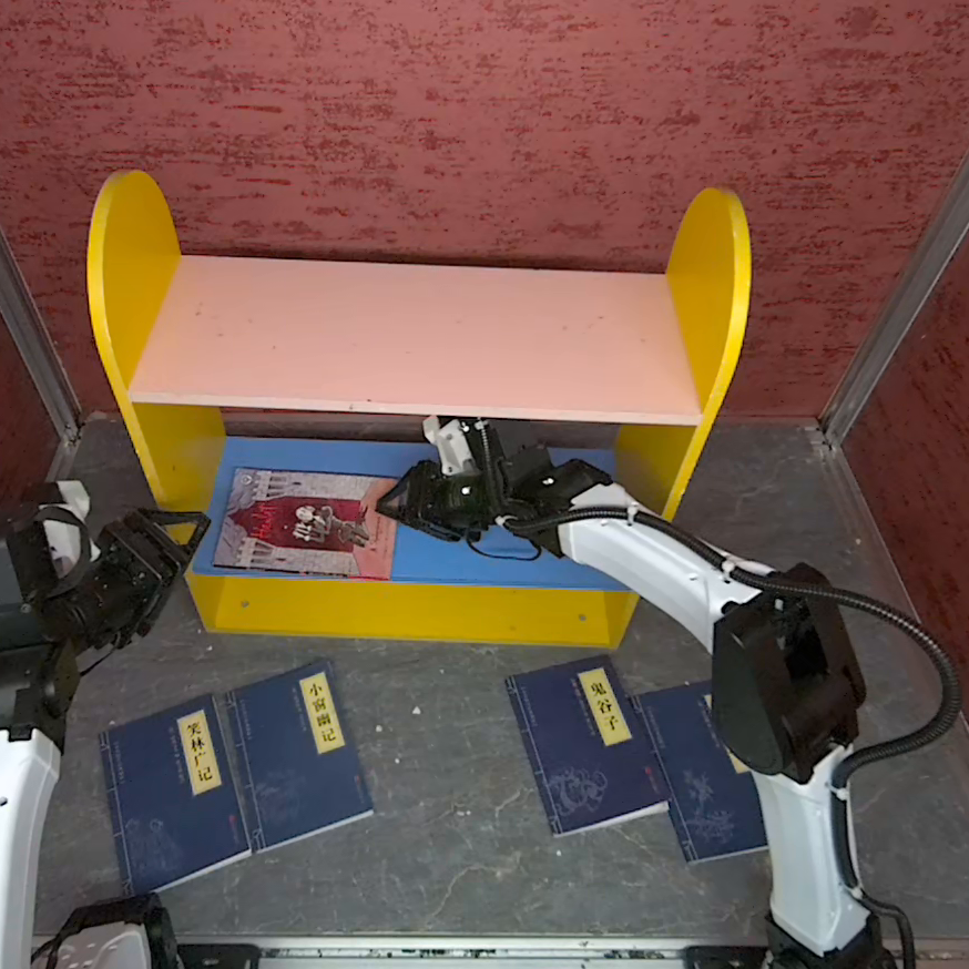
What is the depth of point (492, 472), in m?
0.744
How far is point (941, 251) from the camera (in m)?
1.019
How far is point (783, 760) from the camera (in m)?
0.546
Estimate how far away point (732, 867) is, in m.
0.830
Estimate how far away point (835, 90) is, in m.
0.883
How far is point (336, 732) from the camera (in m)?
0.909
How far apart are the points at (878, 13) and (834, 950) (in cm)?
89.0
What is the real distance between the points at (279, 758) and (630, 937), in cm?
40.3
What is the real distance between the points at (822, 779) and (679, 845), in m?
0.310
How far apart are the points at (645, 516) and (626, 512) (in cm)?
1.5
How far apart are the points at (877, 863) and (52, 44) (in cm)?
122.3
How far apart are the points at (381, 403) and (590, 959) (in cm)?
57.3
